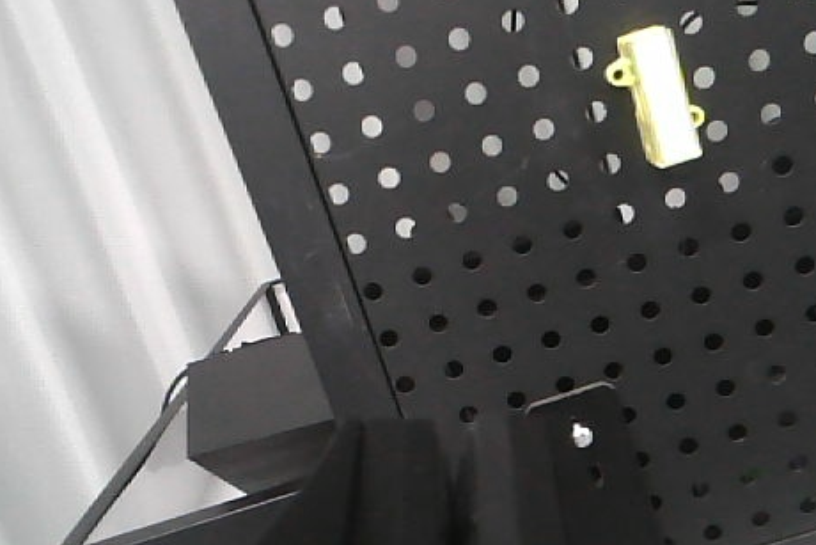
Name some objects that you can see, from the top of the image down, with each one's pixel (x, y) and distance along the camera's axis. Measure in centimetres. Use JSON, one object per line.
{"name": "yellow plastic part", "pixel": [648, 64], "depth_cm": 23.6}
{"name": "black box", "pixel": [259, 414], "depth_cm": 32.7}

